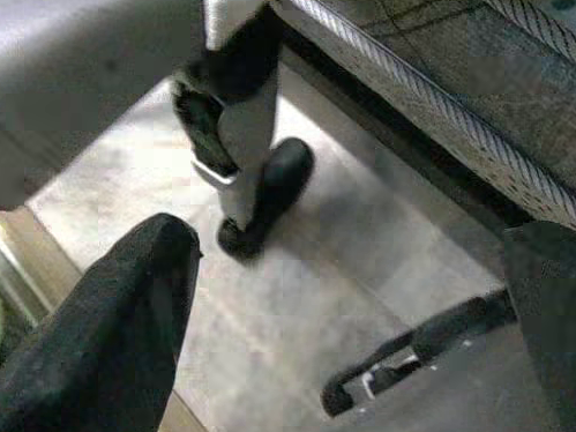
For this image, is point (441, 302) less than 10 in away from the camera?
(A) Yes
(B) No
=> B
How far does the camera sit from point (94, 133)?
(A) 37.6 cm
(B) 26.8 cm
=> B
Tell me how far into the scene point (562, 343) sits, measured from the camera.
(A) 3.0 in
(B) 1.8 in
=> A
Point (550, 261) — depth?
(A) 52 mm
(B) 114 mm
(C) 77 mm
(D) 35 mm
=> C
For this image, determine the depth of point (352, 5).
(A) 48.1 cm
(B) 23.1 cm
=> B
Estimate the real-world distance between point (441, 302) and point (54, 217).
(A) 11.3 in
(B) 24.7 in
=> B
